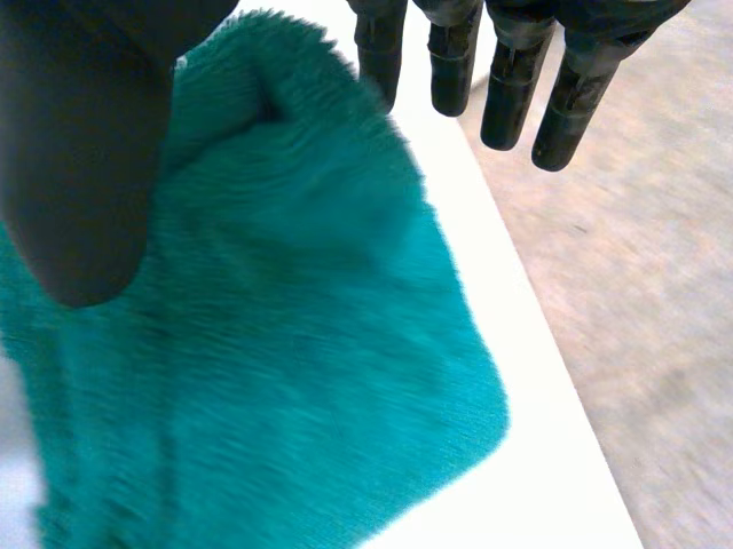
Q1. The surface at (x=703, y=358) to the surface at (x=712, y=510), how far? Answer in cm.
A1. approx. 16.1cm

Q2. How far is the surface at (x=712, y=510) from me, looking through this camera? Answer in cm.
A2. approx. 47.7cm

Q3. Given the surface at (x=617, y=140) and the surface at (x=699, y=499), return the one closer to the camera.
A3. the surface at (x=699, y=499)

